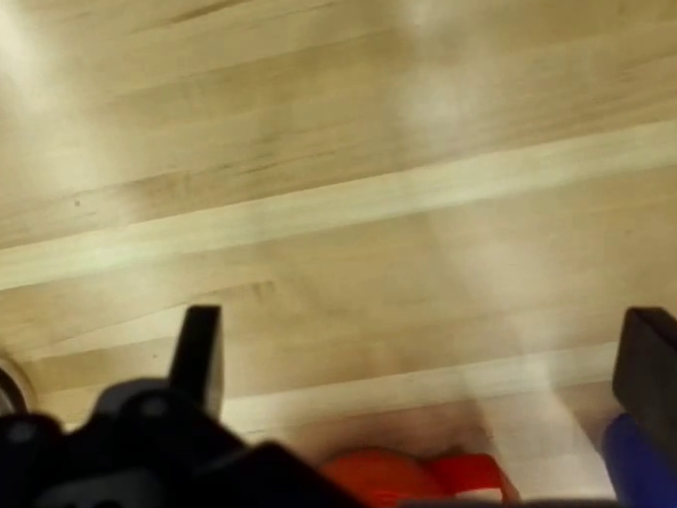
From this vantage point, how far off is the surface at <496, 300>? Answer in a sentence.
The camera is separated from the surface at <496, 300> by 18 in.
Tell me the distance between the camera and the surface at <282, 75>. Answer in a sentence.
The camera is separated from the surface at <282, 75> by 16 in.
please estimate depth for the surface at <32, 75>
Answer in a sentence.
In camera coordinates, the surface at <32, 75> has a depth of 16 in.
